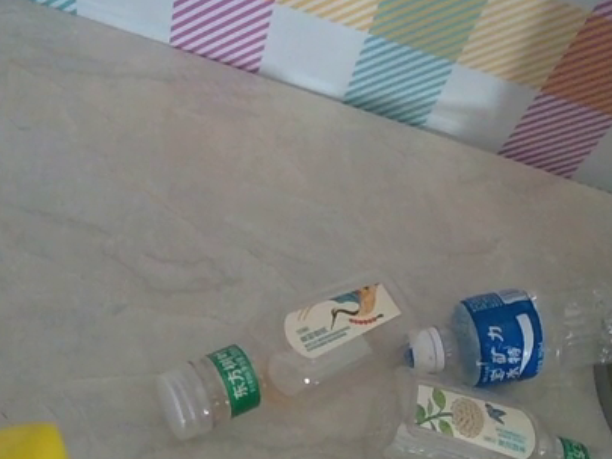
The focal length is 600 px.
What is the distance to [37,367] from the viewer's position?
36.6 cm

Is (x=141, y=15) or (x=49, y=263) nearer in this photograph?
(x=49, y=263)

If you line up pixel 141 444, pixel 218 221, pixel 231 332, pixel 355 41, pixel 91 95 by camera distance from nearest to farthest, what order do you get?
pixel 141 444 < pixel 231 332 < pixel 218 221 < pixel 91 95 < pixel 355 41

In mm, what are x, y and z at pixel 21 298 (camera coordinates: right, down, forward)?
(-179, 44, 391)

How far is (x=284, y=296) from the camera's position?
437 millimetres

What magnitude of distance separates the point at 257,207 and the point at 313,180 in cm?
6.1

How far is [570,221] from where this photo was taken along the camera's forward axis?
0.567 metres

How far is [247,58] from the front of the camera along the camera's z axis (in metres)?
0.579

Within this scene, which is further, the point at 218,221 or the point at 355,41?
the point at 355,41

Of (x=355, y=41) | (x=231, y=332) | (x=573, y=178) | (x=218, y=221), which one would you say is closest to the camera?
(x=231, y=332)

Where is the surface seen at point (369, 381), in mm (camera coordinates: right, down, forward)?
(45, 105, 410)

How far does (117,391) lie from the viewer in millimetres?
368

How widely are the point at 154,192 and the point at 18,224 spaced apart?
0.096 meters

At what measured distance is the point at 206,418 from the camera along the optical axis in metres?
0.330

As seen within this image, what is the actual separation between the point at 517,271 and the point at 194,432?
1.028ft

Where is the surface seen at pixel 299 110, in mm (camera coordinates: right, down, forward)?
(-5, -113, 566)

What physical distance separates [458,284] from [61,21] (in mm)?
430

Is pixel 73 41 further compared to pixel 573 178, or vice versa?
pixel 573 178

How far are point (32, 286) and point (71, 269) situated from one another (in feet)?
0.084

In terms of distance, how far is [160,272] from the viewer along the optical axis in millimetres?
425

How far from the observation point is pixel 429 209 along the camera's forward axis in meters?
0.530

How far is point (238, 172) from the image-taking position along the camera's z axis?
1.644ft

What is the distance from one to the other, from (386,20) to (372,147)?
115 millimetres
